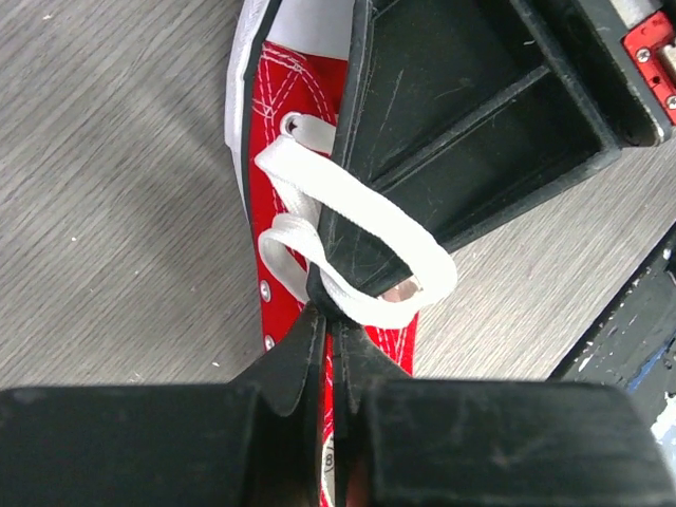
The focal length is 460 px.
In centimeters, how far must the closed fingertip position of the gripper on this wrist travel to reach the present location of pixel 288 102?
6.9

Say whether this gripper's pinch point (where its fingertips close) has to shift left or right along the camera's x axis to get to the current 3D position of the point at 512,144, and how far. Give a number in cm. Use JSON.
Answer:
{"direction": "right", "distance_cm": 4.5}

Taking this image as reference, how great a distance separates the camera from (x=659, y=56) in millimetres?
80

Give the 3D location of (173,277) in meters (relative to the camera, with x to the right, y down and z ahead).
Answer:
(-0.069, 0.010, 0.190)

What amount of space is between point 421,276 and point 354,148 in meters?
0.036

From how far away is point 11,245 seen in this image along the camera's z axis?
16.5 centimetres

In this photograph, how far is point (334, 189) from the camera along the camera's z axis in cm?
10.8

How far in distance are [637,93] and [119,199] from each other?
168mm

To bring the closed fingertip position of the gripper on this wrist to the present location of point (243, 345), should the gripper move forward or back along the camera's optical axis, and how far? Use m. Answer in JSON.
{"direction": "forward", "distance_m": 0.059}

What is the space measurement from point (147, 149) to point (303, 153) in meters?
0.097

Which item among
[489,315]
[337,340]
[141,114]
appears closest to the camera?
[337,340]

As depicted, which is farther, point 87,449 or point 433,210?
point 433,210

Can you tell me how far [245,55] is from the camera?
0.152 meters

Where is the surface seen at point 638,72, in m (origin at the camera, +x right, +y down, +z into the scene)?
(0.054, -0.033, 0.082)

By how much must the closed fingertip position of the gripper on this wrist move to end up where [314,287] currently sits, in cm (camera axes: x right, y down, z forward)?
(-0.2, -1.0, -2.7)

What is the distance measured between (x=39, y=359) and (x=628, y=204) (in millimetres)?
330

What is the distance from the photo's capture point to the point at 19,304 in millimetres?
170

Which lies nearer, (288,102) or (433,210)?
(433,210)

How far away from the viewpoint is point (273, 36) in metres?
0.148

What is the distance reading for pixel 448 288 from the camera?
0.120 m

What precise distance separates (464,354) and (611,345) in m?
0.123

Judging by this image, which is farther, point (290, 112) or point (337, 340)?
point (290, 112)

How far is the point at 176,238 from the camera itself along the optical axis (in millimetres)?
188

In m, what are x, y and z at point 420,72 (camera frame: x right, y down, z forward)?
(0.019, -0.042, 0.106)

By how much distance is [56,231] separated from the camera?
170 millimetres

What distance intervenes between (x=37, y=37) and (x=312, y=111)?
100mm

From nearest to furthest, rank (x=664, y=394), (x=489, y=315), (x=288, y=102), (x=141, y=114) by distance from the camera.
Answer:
(x=288, y=102) < (x=141, y=114) < (x=489, y=315) < (x=664, y=394)
